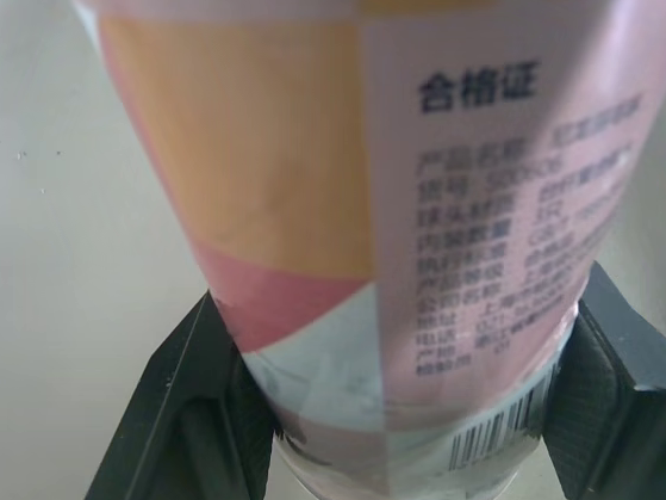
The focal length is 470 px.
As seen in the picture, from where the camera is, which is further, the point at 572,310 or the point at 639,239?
the point at 639,239

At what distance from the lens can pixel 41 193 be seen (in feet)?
0.447

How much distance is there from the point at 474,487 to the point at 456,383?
26 millimetres

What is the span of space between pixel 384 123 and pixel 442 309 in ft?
0.073

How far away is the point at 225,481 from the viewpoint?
0.216ft

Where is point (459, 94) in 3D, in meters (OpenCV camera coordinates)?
(0.011, -0.014, 0.041)

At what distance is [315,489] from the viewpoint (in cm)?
8.0

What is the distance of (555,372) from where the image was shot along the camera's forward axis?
0.064 m

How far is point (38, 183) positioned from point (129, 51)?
11.1cm

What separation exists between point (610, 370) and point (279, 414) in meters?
0.044

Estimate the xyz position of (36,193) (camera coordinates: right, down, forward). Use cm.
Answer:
(-8.5, -1.6, 13.6)

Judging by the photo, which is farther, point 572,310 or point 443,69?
point 572,310

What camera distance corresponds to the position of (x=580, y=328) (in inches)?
2.40

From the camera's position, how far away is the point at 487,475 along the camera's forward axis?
0.070m

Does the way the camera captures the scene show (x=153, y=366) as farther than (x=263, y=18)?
Yes

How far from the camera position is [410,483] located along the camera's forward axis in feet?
0.215

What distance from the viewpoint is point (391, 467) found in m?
0.063

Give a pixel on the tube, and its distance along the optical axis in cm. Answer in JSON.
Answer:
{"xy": [375, 190], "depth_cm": 4.6}
